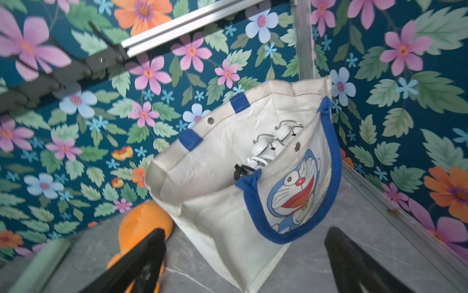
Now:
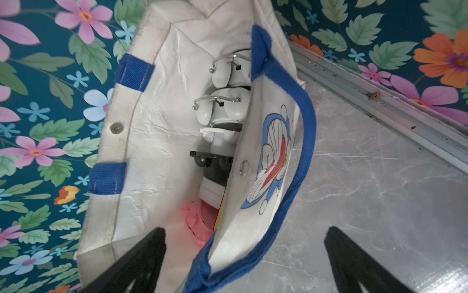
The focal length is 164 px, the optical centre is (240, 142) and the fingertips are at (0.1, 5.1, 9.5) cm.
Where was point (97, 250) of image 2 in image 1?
[159, 168]
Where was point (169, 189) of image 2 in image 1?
[210, 176]
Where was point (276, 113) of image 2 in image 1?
[314, 156]
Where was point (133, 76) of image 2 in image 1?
[238, 103]
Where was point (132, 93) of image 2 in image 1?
[231, 110]
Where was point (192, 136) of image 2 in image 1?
[240, 159]
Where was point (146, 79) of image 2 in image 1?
[242, 108]
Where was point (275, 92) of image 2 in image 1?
[318, 142]
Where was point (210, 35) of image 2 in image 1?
[288, 107]
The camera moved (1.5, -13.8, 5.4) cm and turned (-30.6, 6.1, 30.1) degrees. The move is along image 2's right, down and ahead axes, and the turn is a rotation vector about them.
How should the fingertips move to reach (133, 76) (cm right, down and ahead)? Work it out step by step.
Same point in image 1: (238, 103)
Lens distortion: small
With the camera's turn undone = (238, 103) rotated by (30.6, -6.1, -30.1) degrees = (163, 3)
Parallax in y = 3 - 76 = -73 px
Pixels from centre = 3 - 142 = -139 px
Depth = (focal length * move down - pixels from centre * move ahead) / parallax = (164 * (-13.8) - (-139) * 5.4) / (-73) = (-2263.2 - (-750.6)) / (-73) = -1512.6 / (-73) = 20.7 cm
Right of the camera ~ -13.7 cm
Down from the camera ~ -7.8 cm
Offset = (right, down, depth) - fingertips = (-13.7, -7.8, 20.7) - (0.1, 5.1, 9.5) = (-13.8, -12.9, 11.2) cm
Between the fingers? no
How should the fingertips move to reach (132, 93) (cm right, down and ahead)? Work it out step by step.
Same point in image 1: (231, 110)
Lens distortion: small
With the camera's turn undone = (231, 110) rotated by (30.6, -6.1, -30.1) degrees = (161, 18)
Parallax in y = 18 - 93 = -75 px
Pixels from centre = 18 - 142 = -124 px
Depth = (focal length * move down - pixels from centre * move ahead) / parallax = (164 * (-13.8) - (-124) * 5.4) / (-75) = (-2263.2 - (-669.6)) / (-75) = -1593.6 / (-75) = 21.2 cm
Right of the camera ~ -14.0 cm
Down from the camera ~ -6.0 cm
Offset = (right, down, depth) - fingertips = (-14.0, -6.0, 21.2) - (0.1, 5.1, 9.5) = (-14.1, -11.1, 11.7) cm
Between the fingers? no
